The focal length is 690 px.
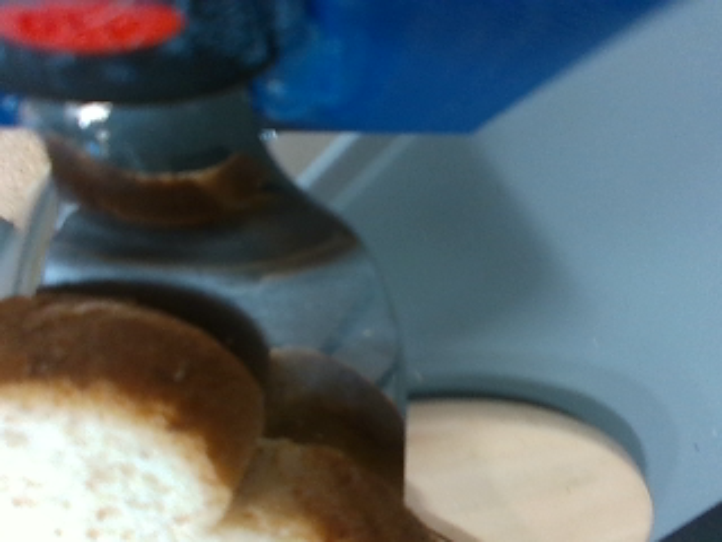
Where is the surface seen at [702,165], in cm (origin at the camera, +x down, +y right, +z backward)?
(-2.5, 8.1, -17.1)

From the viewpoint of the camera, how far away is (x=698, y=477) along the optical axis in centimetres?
23.2

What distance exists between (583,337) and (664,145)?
0.189 feet

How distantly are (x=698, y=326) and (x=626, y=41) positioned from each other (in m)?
0.088

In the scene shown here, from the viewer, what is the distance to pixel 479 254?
0.178 metres

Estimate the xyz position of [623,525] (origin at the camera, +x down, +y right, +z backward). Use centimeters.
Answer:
(7.8, 7.6, -21.1)

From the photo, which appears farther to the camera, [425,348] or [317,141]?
[425,348]

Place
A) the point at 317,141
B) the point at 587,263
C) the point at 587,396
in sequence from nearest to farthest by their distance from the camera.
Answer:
the point at 317,141 → the point at 587,263 → the point at 587,396

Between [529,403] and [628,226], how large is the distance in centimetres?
6.1

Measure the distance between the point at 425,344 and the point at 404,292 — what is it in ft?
0.060

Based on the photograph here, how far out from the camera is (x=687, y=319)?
196mm

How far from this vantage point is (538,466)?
19.4 cm

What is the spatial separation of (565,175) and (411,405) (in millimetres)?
74

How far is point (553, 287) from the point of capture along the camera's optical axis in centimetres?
18.6

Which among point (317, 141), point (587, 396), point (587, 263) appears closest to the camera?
point (317, 141)

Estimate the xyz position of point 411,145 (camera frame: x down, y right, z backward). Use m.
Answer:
(-0.029, 0.009, -0.161)

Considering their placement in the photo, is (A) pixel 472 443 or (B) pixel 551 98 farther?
(A) pixel 472 443

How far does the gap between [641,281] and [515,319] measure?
1.38 inches

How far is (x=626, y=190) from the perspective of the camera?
0.172 metres

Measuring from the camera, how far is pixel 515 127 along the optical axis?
16.1 cm

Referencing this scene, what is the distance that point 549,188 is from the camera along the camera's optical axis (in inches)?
6.70

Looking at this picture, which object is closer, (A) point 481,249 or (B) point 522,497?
(A) point 481,249

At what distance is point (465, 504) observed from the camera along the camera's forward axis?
0.199 meters
